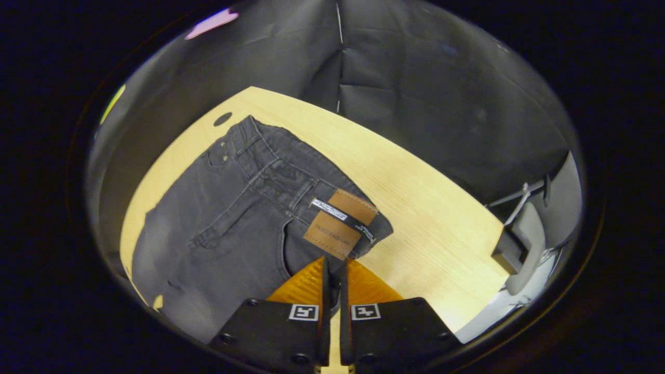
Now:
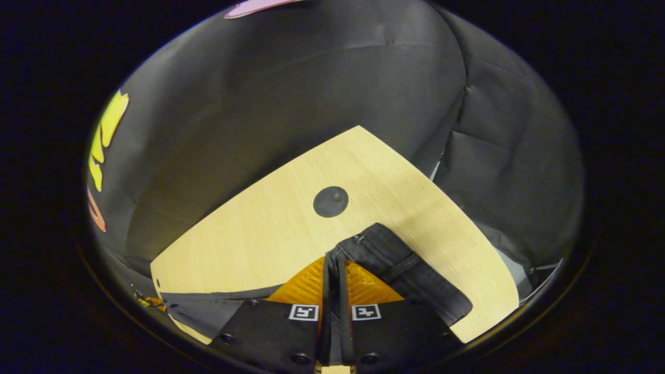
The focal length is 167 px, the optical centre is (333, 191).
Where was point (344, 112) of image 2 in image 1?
[239, 82]
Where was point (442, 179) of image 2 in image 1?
hidden
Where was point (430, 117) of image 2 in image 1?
[307, 74]
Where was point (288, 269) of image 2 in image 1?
[196, 158]
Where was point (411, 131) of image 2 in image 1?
[291, 86]
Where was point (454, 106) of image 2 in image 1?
[332, 65]
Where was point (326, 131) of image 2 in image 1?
[228, 93]
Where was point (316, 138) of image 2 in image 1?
[222, 98]
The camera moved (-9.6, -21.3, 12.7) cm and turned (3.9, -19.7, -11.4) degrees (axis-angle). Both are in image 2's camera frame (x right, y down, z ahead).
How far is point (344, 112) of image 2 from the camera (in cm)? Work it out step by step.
Same point in image 1: (239, 82)
Lens distortion: too large to triangulate
Depth ≈ 28.6 cm
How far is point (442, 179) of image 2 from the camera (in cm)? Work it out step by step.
Same point in image 1: hidden, so can't triangulate
Depth ≈ 65.1 cm
